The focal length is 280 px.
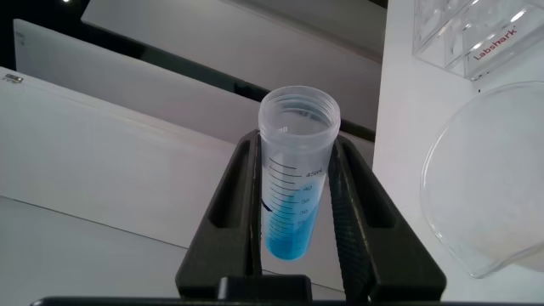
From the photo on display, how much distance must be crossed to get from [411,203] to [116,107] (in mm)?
845

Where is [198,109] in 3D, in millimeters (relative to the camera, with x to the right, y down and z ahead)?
(-267, -166, 1070)

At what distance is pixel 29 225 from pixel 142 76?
64.1cm

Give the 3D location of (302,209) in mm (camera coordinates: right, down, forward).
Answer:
(17, 28, 133)

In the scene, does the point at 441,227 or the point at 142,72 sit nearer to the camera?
the point at 441,227

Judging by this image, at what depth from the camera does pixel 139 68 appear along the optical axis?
1.01 meters

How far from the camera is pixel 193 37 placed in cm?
143.9

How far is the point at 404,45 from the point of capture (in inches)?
17.41

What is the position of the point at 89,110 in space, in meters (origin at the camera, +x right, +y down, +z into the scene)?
(-0.534, -0.123, 0.821)

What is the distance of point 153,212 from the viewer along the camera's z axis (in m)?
0.95

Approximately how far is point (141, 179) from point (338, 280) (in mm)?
795

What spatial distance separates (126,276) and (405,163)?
3.199ft

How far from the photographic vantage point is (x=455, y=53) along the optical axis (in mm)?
257

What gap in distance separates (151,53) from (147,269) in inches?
42.17

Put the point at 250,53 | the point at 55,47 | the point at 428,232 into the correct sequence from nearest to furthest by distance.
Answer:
the point at 428,232 → the point at 55,47 → the point at 250,53

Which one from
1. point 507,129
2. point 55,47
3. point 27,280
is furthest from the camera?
point 55,47

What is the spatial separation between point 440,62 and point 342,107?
134.1 cm

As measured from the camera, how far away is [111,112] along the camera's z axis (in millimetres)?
828

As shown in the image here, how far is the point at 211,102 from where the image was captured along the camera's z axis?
1.06m

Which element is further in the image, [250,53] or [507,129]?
[250,53]

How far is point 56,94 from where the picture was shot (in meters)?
0.81

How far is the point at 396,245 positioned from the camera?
0.241ft

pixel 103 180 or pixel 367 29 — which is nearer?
pixel 103 180
